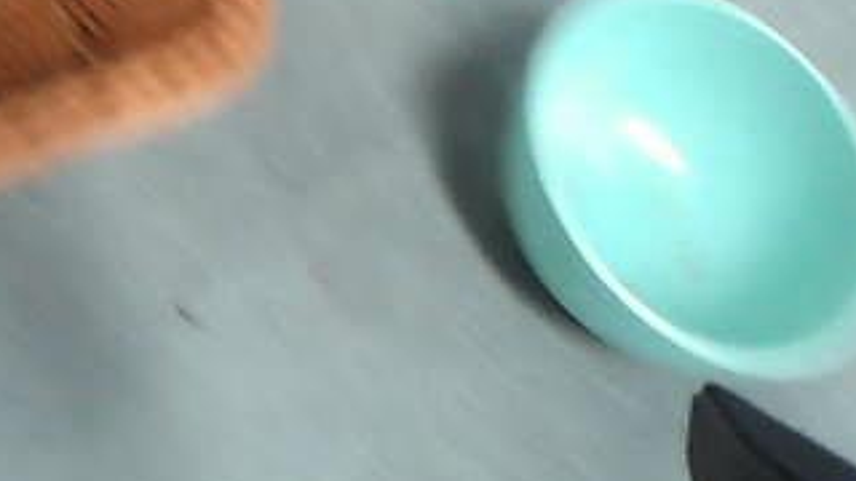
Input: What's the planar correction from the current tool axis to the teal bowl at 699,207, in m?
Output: right 0.132 m; down 0.096 m
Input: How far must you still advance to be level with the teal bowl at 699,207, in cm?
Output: 27.3 cm
